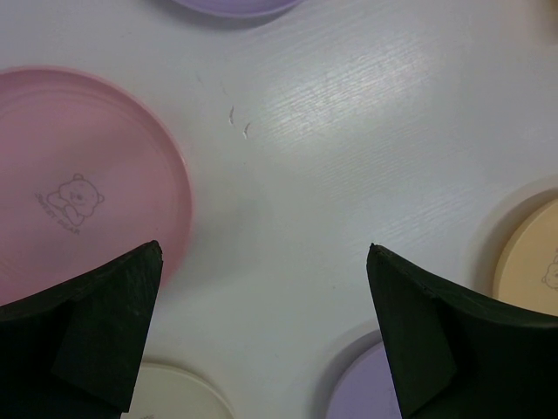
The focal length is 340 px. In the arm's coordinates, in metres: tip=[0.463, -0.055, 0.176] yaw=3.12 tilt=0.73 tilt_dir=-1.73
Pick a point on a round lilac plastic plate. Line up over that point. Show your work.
Round lilac plastic plate: pixel (364, 392)
Spot straight below the gripper: (252, 203)
Gap right in the picture ≈ 0.116 m
Gap up in the picture ≈ -0.208 m
Picture right, in the arm's axes = (cos(yaw), sin(yaw)) = (cos(3.12), sin(3.12)) = (-1.000, 0.022)
Picture up, in the arm's axes = (-sin(yaw), cos(yaw)) = (-0.022, -1.000)
Move = gap right × picture right + gap up × picture up = 0.116 × (-1.000, 0.022) + (-0.208) × (-0.022, -1.000) = (-0.111, 0.211) m
New position = tip + move = (0.463, -0.055) + (-0.111, 0.211) = (0.352, 0.156) m
Distance to move = √((-0.111)² + 0.211²) = 0.238 m
Already lined up (within 0.02 m)? 0.238 ≥ 0.02, so no
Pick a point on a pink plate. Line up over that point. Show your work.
Pink plate: pixel (96, 187)
Spot straight below the gripper: (252, 203)
Gap right in the picture ≈ -0.128 m
Gap up in the picture ≈ 0.017 m
Picture right, in the arm's axes = (cos(yaw), sin(yaw)) = (cos(3.12), sin(3.12)) = (-1.000, 0.022)
Picture up, in the arm's axes = (-sin(yaw), cos(yaw)) = (-0.022, -1.000)
Move = gap right × picture right + gap up × picture up = -0.128 × (-1.000, 0.022) + 0.017 × (-0.022, -1.000) = (0.128, -0.020) m
New position = tip + move = (0.463, -0.055) + (0.128, -0.020) = (0.591, -0.075) m
Distance to move = √(0.128² + (-0.020)²) = 0.130 m
Already lined up (within 0.02 m)? 0.130 ≥ 0.02, so no
